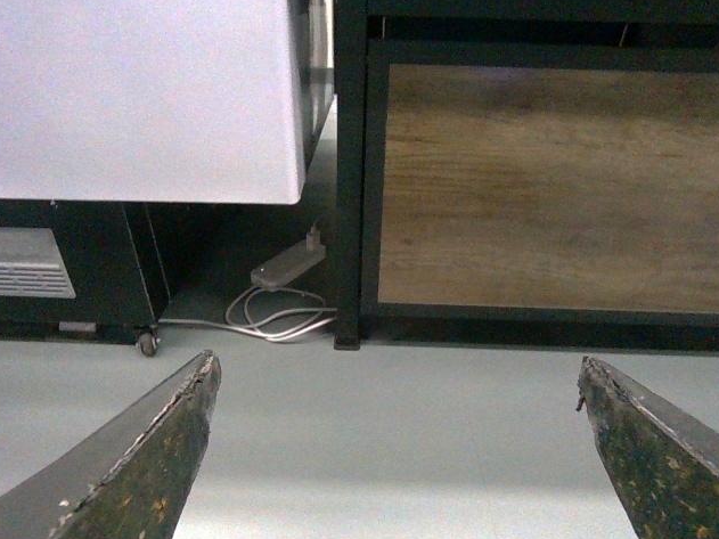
Point (667, 207) — depth?
Close to 71.8 cm.

what depth is point (405, 220) at
Depth: 75.1 cm.

distance camera the caster at (147, 345)
Somewhere near 88.3 cm.

